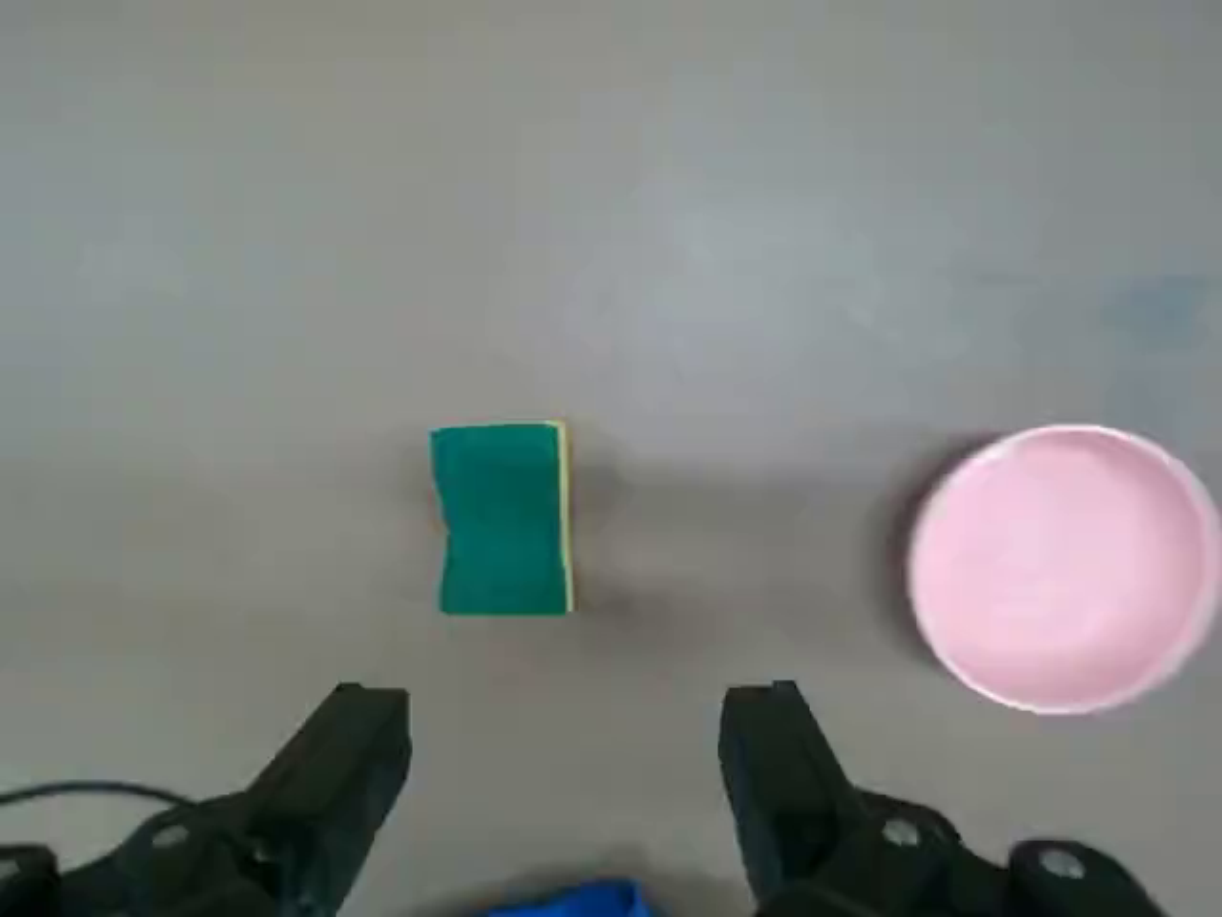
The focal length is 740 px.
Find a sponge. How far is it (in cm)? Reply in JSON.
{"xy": [501, 518], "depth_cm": 38.9}
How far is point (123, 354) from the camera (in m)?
0.420
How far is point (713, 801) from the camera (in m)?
0.418
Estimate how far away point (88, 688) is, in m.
0.450
